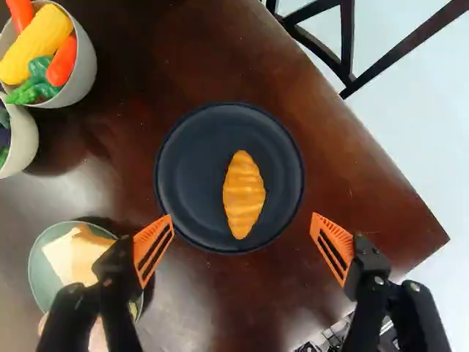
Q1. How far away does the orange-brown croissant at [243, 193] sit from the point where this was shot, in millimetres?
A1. 266 millimeters or so.

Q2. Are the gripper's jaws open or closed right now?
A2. open, nothing between the tips

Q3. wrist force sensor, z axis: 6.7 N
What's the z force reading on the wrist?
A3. 6.7 N

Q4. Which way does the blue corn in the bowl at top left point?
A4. The corn in that bowl is yellow, not blue, and it points up and to the right.

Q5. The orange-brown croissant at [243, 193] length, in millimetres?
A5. It's about 142 millimeters long.

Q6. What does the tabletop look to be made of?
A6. dark reddish-brown wood

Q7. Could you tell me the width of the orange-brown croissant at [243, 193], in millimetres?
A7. 69 millimeters wide.

